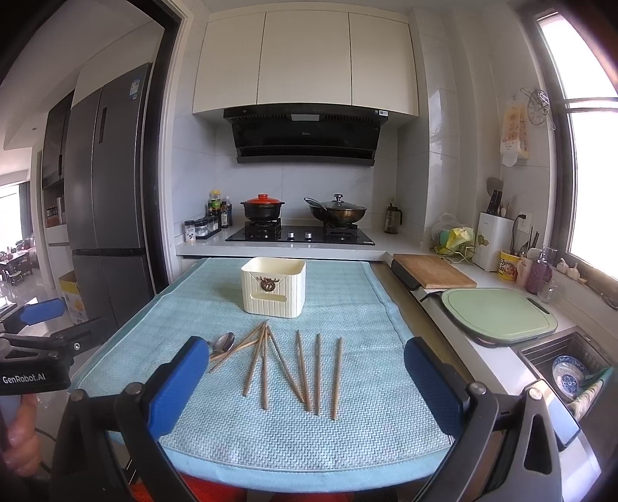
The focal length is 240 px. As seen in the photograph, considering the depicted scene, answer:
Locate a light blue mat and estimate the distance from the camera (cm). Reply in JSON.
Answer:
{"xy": [309, 433], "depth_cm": 29.9}

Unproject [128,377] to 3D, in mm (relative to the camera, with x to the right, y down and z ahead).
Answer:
(-363, 227, 348)

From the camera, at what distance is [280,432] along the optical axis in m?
0.299

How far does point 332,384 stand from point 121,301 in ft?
4.579

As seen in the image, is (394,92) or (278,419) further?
(394,92)

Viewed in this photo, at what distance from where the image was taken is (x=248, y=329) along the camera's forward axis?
0.572 metres

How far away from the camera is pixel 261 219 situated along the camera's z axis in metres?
1.282

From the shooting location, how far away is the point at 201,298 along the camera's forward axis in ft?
2.304

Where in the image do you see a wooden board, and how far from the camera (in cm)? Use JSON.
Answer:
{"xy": [433, 270], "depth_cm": 74.9}

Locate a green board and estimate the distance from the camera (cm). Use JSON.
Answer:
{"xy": [498, 315], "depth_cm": 46.4}

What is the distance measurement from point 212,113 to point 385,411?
1515 mm

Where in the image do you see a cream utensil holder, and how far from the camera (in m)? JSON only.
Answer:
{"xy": [274, 286], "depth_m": 0.596}

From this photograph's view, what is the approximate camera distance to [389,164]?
1448mm

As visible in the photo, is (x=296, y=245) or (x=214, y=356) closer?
(x=214, y=356)

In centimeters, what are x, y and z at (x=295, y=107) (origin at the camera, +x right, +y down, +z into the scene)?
(-5.2, -82.4, 102.9)

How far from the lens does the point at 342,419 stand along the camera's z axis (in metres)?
0.326

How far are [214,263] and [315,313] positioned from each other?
577 millimetres

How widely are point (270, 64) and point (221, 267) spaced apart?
111.1cm

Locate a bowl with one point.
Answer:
[570, 373]

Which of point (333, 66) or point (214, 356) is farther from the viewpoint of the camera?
point (333, 66)

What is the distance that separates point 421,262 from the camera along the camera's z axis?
32.75 inches

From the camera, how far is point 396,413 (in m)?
0.328
